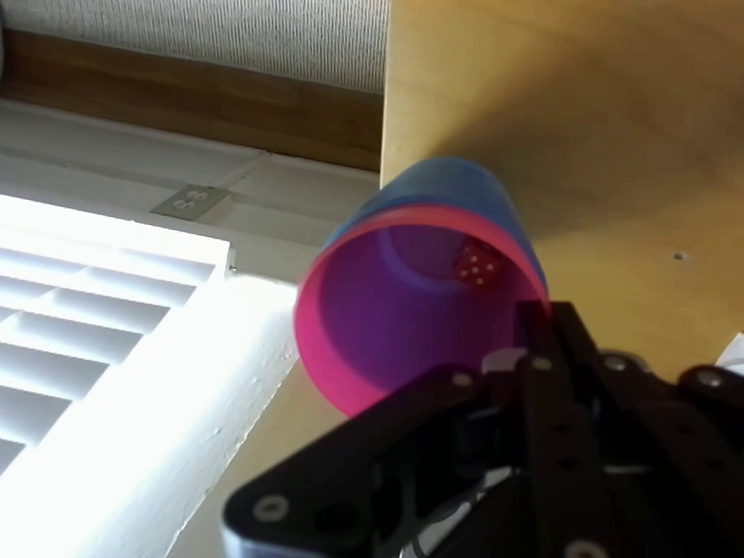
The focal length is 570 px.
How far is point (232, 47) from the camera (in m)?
1.14
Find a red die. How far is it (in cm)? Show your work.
Location: (481, 260)
Opposite edges: (457, 254), (498, 275)
Apparent span = sqrt((498 - 457)^2 + (275 - 254)^2) = 46 px
True span ≈ 2.0 cm
Distance from the camera = focal length * true span / apparent span = 570 * 2.0 / 46 = 24.8 cm
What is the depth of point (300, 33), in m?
1.10
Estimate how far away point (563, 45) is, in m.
0.22
